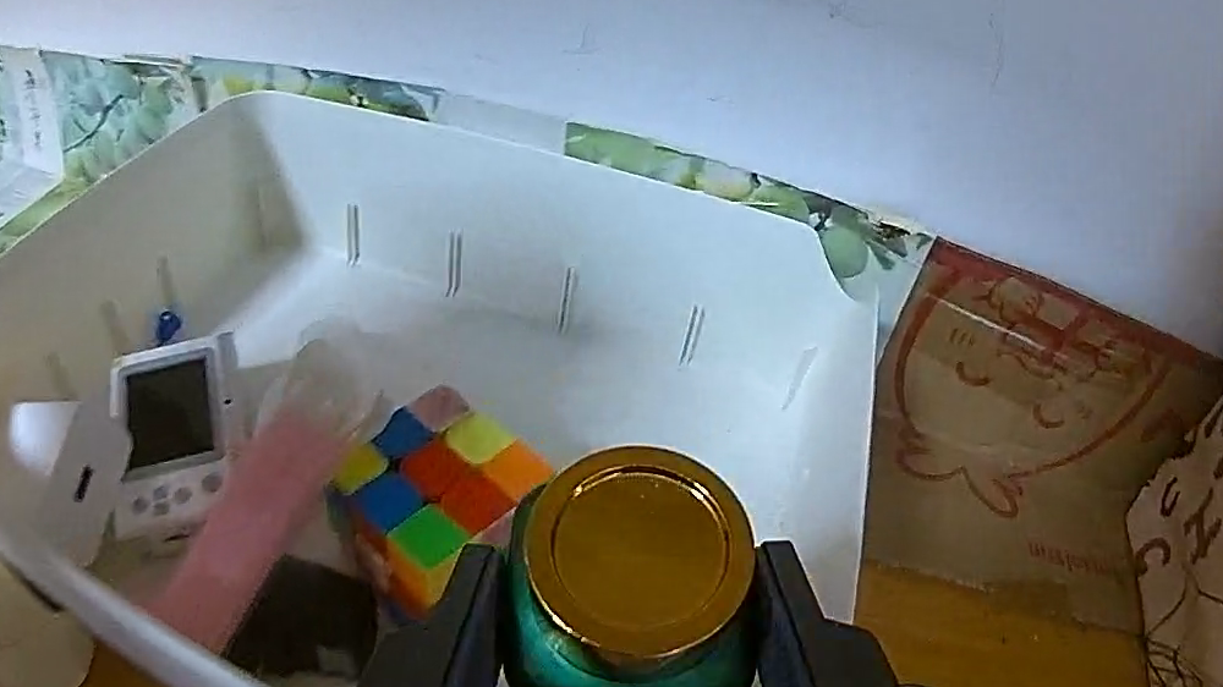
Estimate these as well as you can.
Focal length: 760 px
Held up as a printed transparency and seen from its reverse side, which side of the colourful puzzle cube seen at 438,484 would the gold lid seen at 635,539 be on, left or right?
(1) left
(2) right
(1)
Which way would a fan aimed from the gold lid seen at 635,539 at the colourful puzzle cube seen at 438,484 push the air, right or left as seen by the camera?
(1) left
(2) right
(1)
